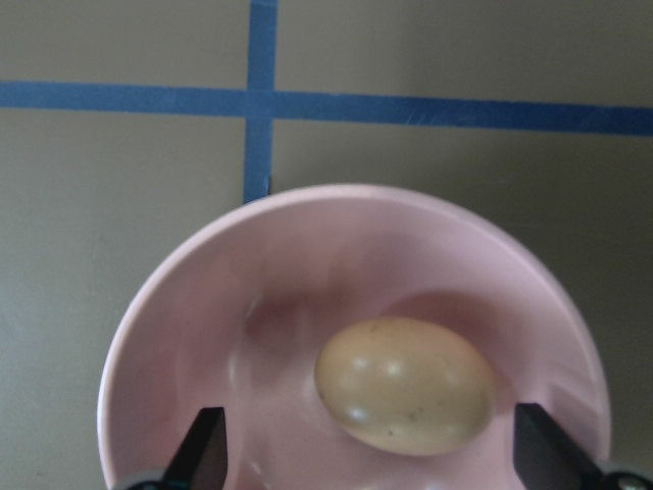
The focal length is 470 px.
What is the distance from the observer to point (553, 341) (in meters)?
0.132

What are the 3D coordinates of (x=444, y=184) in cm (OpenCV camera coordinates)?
(4.1, -2.2, 17.1)

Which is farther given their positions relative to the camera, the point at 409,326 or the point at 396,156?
the point at 396,156

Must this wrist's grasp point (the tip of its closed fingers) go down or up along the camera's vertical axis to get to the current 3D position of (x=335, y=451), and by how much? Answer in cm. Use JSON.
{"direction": "down", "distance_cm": 2.0}

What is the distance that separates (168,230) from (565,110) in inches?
5.88

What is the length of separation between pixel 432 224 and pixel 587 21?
10.1cm

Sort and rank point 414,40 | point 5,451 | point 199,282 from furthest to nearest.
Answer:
1. point 5,451
2. point 414,40
3. point 199,282

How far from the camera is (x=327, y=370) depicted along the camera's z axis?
153 mm

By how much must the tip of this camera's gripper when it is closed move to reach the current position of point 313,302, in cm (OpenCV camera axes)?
(-1.8, -3.7, 1.1)

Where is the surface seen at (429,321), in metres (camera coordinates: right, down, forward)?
(0.036, 0.028, 0.171)

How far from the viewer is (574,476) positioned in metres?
0.110

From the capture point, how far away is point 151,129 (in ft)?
0.567

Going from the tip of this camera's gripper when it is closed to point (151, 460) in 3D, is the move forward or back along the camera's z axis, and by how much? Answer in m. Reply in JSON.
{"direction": "back", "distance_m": 0.018}

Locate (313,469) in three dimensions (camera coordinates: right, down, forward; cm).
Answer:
(-0.6, 8.4, 17.5)

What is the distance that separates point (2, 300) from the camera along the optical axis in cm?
18.2

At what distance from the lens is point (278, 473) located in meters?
0.171

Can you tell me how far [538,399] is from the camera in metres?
0.146

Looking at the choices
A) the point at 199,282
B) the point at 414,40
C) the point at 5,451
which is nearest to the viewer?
the point at 199,282

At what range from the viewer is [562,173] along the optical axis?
0.169m

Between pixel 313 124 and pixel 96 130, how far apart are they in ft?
0.264

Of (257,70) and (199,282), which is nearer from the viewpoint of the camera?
(199,282)

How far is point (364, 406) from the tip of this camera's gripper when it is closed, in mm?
18

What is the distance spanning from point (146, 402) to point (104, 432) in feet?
0.050

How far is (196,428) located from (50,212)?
4.10 inches

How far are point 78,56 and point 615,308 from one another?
217 mm

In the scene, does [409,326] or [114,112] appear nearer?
[409,326]

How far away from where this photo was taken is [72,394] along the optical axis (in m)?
0.185
